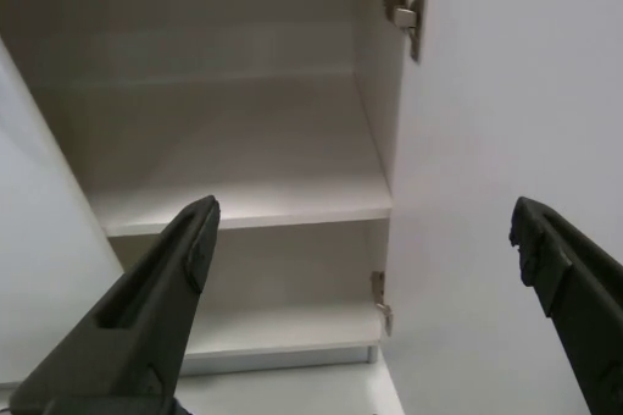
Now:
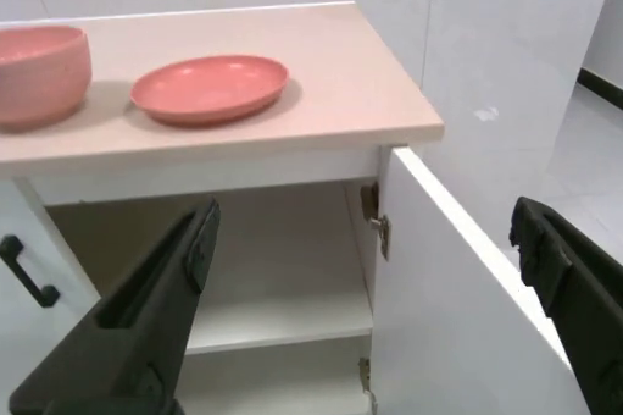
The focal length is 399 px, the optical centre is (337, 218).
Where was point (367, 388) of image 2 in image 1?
[381, 302]
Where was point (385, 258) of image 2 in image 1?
[416, 61]
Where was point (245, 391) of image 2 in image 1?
[240, 310]
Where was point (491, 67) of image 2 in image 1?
out of view
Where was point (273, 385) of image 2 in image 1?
[272, 305]
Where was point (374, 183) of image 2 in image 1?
out of view
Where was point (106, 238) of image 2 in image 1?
[88, 123]
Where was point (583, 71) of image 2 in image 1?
hidden
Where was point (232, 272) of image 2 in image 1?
[227, 155]
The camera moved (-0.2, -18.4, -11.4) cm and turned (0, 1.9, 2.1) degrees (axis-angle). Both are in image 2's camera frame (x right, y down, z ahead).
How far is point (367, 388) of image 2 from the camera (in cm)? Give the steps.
Same point in image 1: (381, 302)
Lens distortion: small
Corrected for the turn = (381, 302) rotated by (0, -1.9, -2.1) degrees = (371, 300)
Shift in y = 300 - 388 = -88 px
Pixels from centre = 300 - 218 = 82 px
Depth = (focal length * move down - pixels from centre * move ahead) / shift = (399 * (-18.4) - 82 * (-11.4)) / (-88) = (-7341.6 - (-934.8)) / (-88) = -6406.8 / (-88) = 72.8 cm
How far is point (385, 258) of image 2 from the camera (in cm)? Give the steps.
Same point in image 1: (416, 61)
Lens distortion: small
Corrected for the turn = (416, 61) rotated by (0, -1.9, -2.1) degrees = (397, 59)
Shift in y = 59 - 258 = -199 px
Pixels from centre = 59 - 218 = -159 px
Depth = (focal length * move down - pixels from centre * move ahead) / shift = (399 * (-18.4) - (-159) * (-11.4)) / (-199) = (-7341.6 - 1812.6) / (-199) = -9154.2 / (-199) = 46.0 cm
